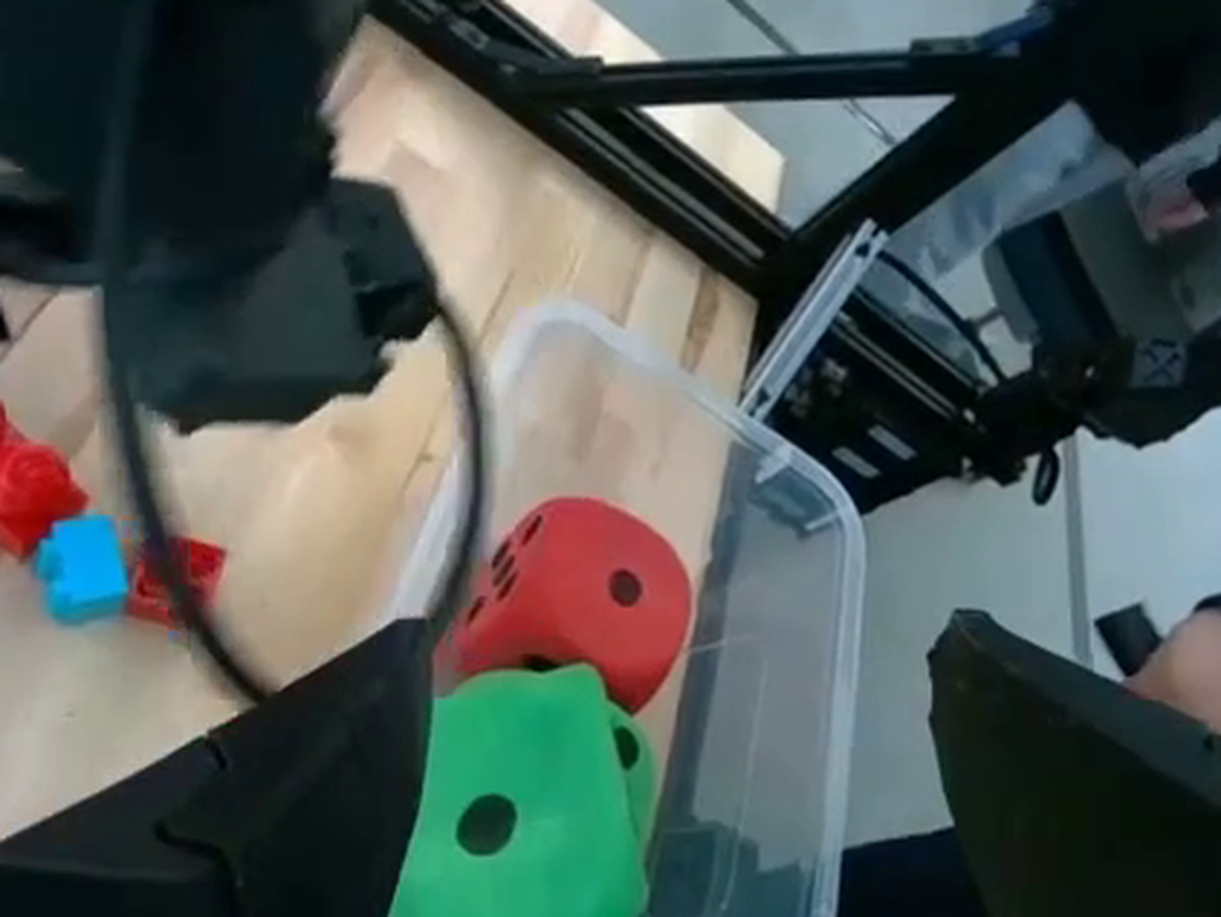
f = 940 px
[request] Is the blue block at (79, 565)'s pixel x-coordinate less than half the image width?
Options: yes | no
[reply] yes
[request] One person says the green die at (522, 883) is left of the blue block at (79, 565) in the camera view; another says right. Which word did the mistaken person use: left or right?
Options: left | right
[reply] left
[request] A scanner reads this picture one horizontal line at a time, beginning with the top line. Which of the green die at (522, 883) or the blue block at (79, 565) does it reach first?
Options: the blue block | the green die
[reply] the blue block
